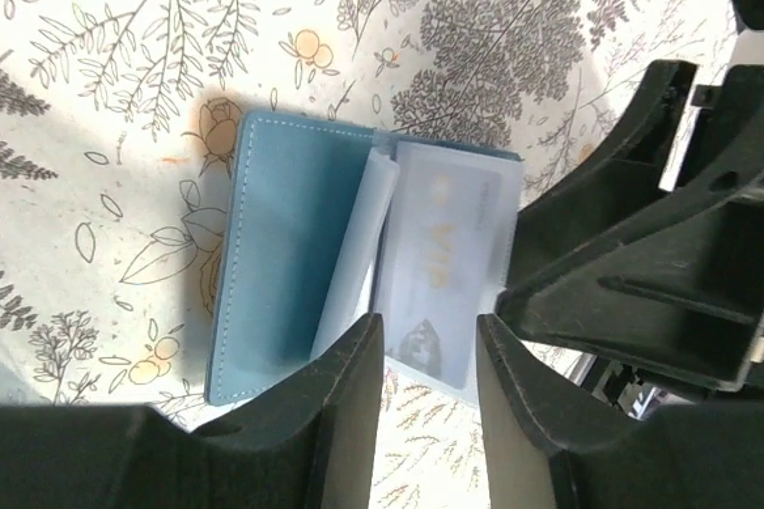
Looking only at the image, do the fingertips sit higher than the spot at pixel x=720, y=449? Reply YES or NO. YES
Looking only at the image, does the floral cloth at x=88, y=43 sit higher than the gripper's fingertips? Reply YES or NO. YES
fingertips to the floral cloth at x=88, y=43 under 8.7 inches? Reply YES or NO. YES
